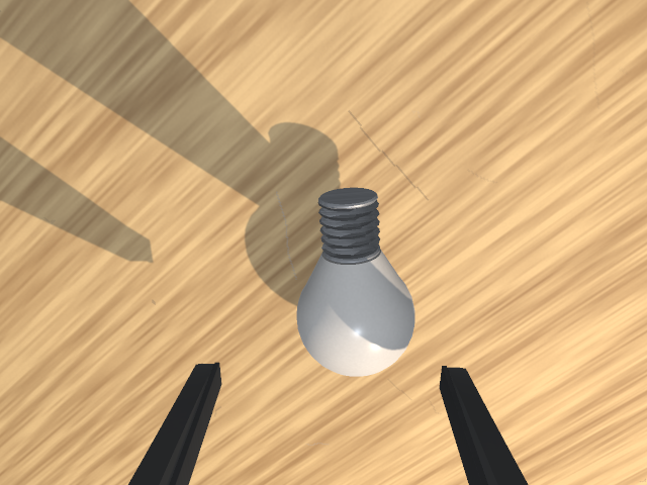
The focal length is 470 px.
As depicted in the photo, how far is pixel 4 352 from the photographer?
16.9 cm

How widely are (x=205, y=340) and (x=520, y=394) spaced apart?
0.390 ft

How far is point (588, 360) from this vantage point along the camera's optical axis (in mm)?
171

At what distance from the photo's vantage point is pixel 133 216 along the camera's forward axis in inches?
5.89

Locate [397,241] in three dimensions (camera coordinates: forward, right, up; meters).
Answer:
(0.153, 0.024, 0.000)

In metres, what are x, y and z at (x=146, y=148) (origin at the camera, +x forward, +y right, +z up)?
(0.141, -0.053, 0.028)

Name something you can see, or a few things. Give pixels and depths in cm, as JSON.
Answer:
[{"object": "bulb", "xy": [354, 291], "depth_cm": 12.6}]

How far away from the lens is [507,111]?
0.451 ft

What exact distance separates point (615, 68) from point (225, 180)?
11.8cm

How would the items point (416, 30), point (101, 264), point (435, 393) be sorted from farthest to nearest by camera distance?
point (435, 393), point (101, 264), point (416, 30)

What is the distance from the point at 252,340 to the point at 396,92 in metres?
0.096

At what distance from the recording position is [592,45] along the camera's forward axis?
0.131 m

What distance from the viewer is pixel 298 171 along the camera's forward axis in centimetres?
14.4

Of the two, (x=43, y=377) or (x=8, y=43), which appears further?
(x=43, y=377)

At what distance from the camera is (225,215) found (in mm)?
149

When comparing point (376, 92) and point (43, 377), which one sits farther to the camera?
point (43, 377)

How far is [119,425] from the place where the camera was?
0.598 feet

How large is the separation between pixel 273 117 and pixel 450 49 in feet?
0.176
